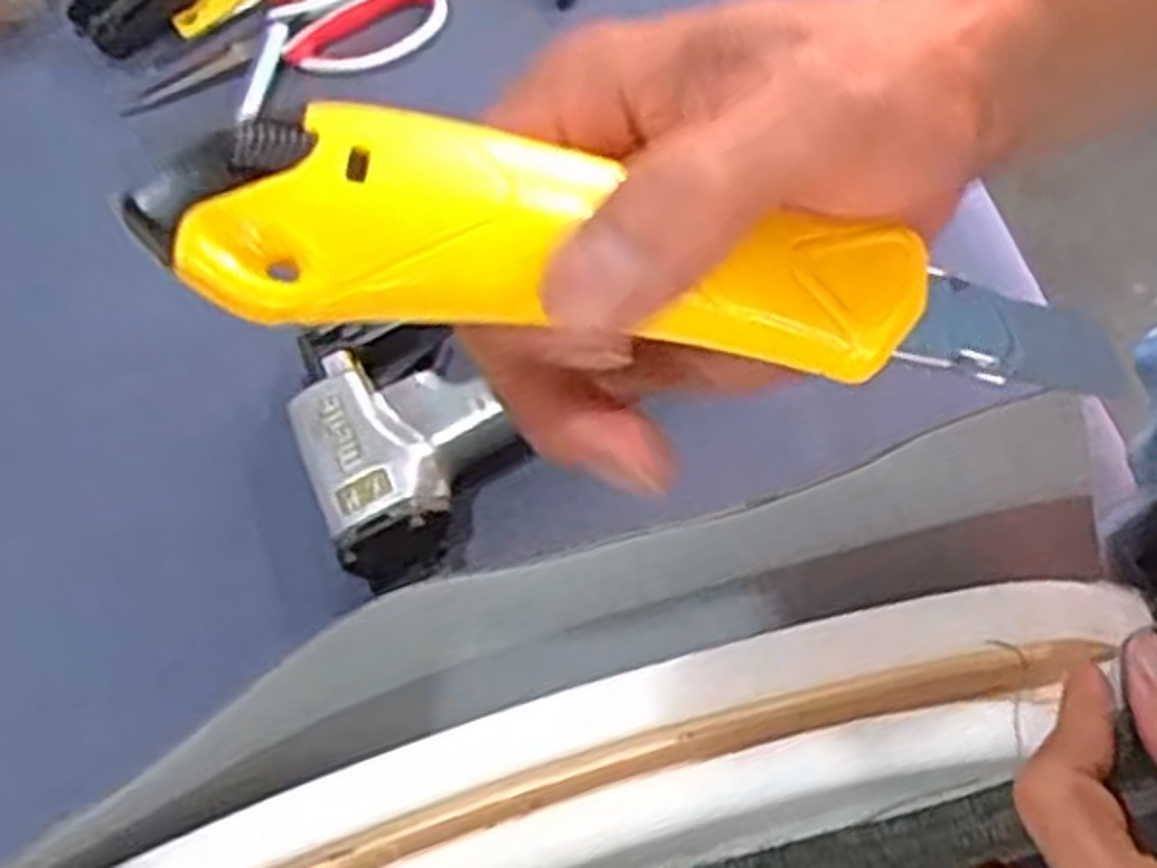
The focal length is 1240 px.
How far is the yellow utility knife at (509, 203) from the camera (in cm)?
22.5
